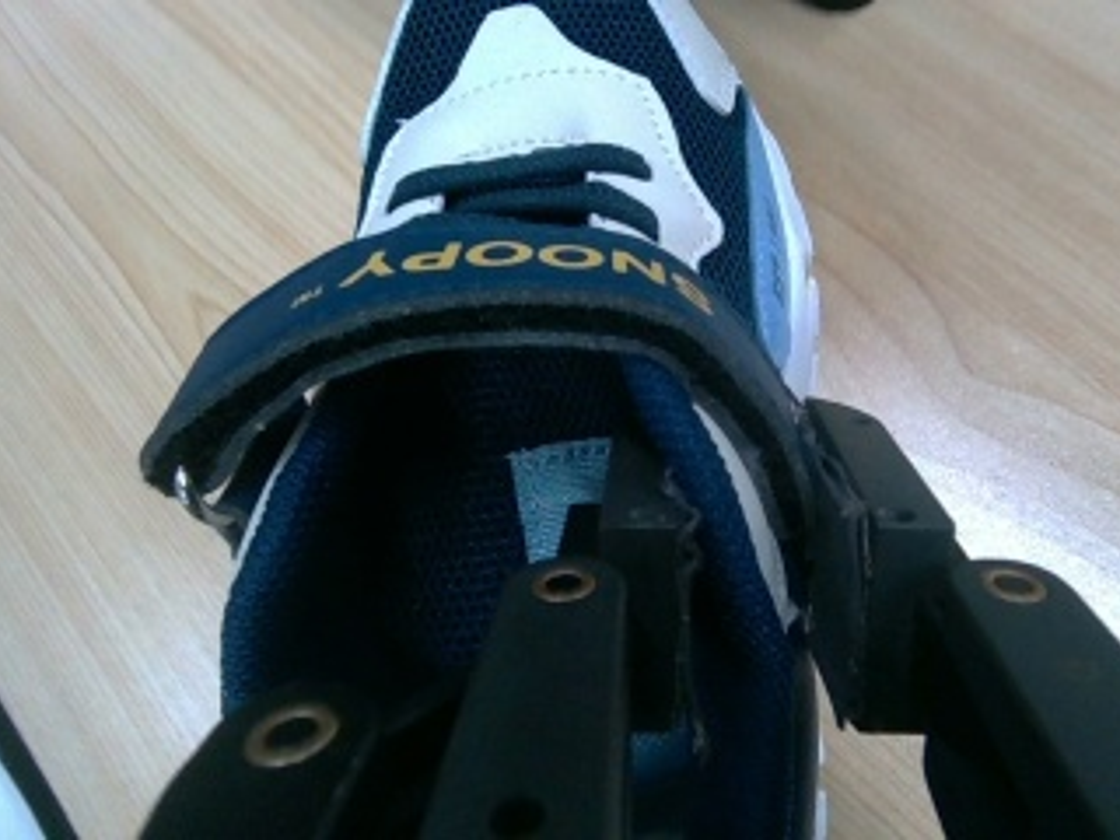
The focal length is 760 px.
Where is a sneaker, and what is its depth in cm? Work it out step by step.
Position in the image: (561, 302)
Edges: (166, 414), (796, 419)
Size in pixels = sqrt((796 - 166)^2 + (419 - 414)^2) = 630 px
Physical size: about 7.1 cm
Distance from the camera = focal length * physical size / size in pixels = 760 * 7.1 / 630 = 8.6 cm
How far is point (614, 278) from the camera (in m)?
0.08
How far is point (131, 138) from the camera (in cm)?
24.1
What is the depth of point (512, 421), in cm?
10.6
